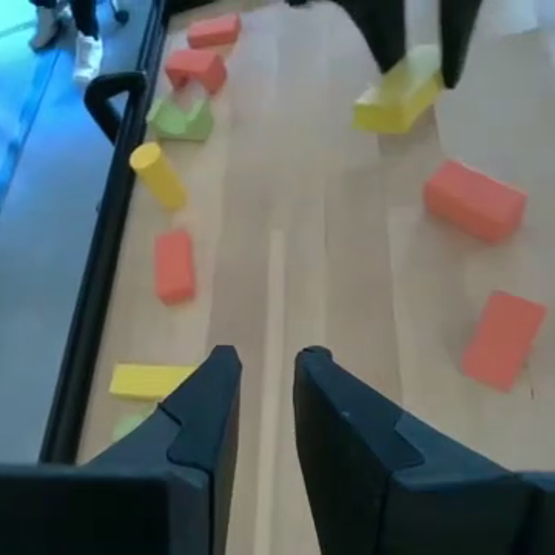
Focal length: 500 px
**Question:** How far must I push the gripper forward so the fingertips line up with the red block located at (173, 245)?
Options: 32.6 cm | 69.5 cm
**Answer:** 32.6 cm

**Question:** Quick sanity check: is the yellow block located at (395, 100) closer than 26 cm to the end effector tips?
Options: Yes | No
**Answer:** Yes

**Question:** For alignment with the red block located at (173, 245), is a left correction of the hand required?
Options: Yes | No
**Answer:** Yes

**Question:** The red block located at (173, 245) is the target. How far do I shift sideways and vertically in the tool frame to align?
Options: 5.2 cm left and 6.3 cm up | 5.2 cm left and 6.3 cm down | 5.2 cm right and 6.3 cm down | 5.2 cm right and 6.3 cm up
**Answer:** 5.2 cm left and 6.3 cm down

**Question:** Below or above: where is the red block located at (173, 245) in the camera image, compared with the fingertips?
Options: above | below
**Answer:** above

